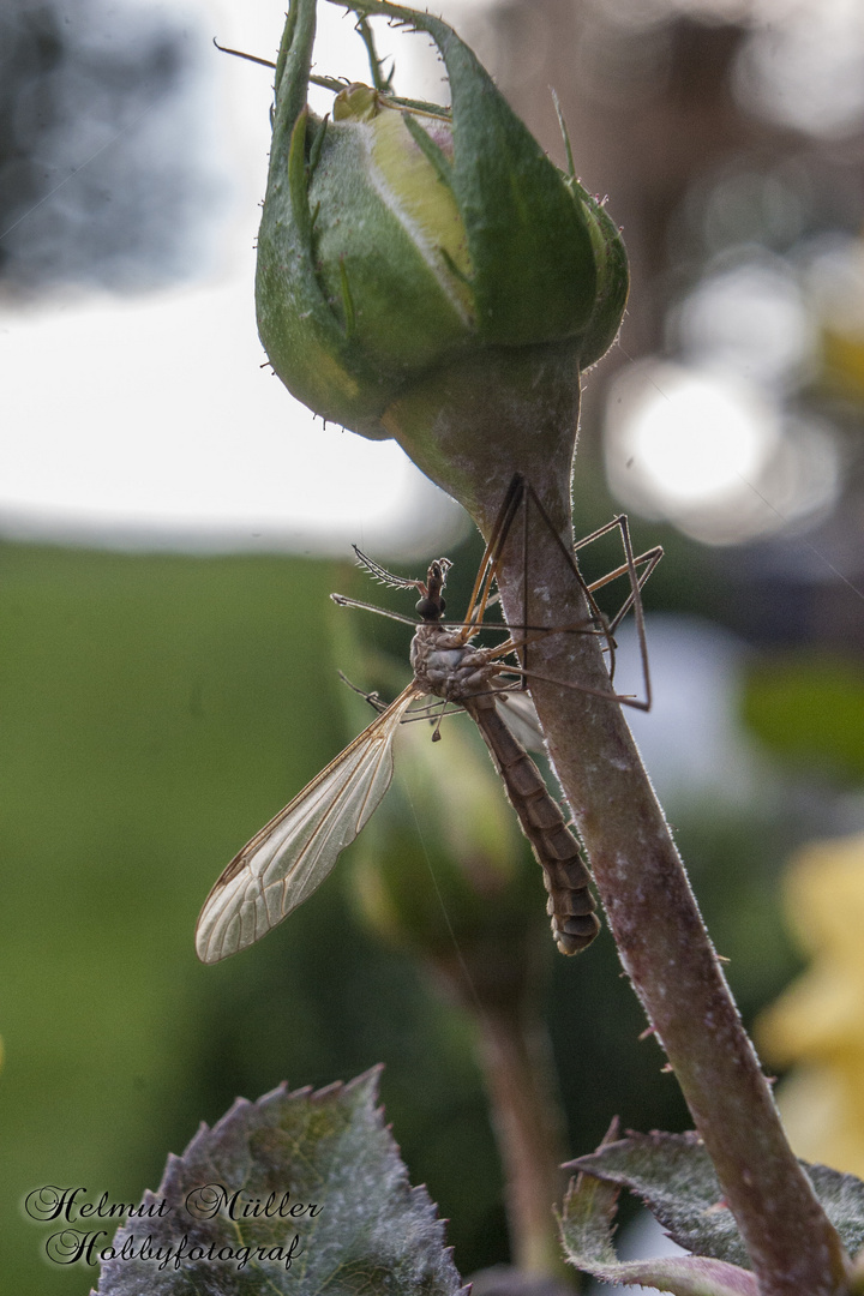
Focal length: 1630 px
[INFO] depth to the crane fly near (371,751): 8.6 cm
